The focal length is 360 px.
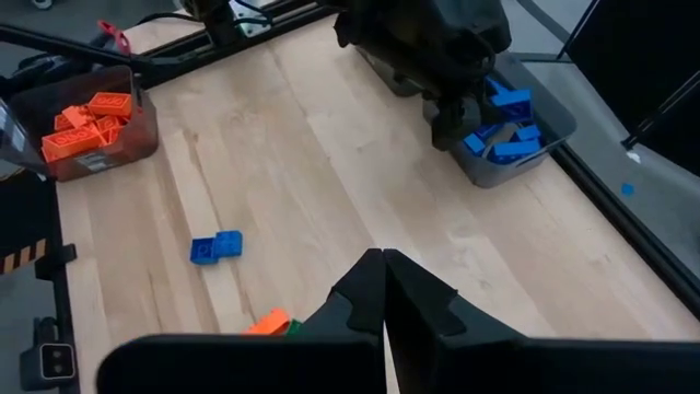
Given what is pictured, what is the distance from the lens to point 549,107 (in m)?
0.50

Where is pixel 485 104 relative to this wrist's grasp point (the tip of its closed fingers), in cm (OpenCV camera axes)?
(13.9, -12.5, 28.8)

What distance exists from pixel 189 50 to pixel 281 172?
1.145ft

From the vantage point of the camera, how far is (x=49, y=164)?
1.791 ft

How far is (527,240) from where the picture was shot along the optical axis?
0.48 metres

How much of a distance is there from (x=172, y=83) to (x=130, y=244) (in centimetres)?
31.7

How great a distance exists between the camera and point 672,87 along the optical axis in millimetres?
1230

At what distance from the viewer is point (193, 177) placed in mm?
567

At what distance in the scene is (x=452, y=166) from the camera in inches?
21.28

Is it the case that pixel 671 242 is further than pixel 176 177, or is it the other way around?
pixel 671 242

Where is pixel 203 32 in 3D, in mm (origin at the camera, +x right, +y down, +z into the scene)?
(-291, -330, 693)

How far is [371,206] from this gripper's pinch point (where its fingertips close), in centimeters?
41.3

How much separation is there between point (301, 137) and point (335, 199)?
130 mm

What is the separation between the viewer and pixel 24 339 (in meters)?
0.46

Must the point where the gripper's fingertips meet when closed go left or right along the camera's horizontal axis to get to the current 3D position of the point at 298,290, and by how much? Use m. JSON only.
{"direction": "left", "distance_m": 0.083}

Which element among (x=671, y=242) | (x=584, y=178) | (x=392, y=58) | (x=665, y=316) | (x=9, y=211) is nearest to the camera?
(x=392, y=58)

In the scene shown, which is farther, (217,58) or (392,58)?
(217,58)

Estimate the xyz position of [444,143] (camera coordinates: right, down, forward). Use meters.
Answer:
(0.098, -0.059, 0.374)

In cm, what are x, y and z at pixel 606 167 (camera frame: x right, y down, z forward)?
(102.2, -12.8, 141.0)

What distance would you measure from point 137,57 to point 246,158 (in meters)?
0.27

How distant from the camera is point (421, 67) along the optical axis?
367mm

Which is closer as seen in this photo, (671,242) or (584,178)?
(584,178)

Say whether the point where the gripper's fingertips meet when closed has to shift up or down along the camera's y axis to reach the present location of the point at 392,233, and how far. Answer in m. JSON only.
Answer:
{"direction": "down", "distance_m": 0.029}

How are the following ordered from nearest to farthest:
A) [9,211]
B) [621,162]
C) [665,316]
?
[665,316], [9,211], [621,162]

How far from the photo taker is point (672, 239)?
1270mm

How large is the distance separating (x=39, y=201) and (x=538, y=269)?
2.491 feet

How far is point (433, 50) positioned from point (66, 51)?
57.3cm
